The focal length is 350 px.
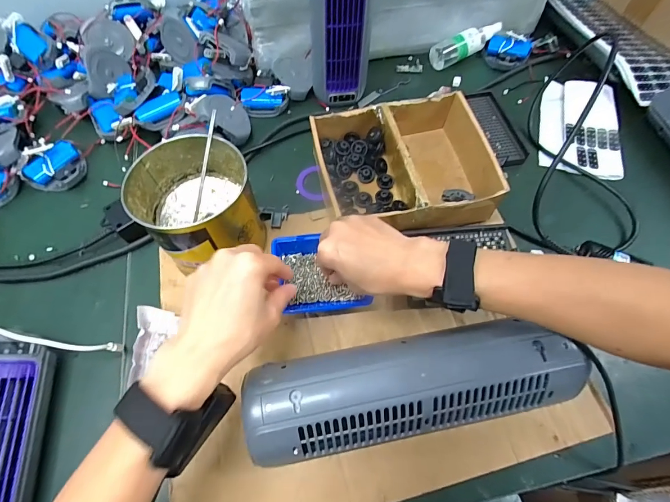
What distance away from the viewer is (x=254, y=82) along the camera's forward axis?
1.863 feet

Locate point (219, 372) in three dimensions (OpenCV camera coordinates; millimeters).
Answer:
(-81, 84, 245)

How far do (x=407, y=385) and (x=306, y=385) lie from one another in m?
0.084

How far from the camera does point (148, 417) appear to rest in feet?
0.731

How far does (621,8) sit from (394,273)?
0.778 meters

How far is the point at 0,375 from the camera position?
0.325 meters

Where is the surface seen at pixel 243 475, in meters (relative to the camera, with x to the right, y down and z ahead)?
(-0.087, 0.212, 0.339)

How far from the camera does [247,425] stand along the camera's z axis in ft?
0.948

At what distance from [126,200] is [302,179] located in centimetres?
23.0

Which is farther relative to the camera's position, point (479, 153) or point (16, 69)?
point (16, 69)

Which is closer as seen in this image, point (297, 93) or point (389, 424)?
point (389, 424)

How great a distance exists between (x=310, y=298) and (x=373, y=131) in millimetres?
253

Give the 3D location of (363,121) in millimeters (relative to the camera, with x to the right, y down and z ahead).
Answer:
(39, -178, 481)

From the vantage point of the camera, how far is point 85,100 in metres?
0.515

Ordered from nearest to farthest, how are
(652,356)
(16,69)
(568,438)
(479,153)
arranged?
(652,356), (568,438), (479,153), (16,69)

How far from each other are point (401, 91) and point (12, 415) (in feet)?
2.097

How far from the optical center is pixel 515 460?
35.3cm

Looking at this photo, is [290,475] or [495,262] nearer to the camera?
[495,262]

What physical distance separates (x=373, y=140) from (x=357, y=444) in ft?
1.227

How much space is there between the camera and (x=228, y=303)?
26.0 cm

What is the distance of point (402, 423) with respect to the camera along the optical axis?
313mm

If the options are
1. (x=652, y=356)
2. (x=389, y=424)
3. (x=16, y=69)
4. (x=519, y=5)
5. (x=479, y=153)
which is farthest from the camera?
(x=519, y=5)

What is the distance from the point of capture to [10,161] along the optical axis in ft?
1.567
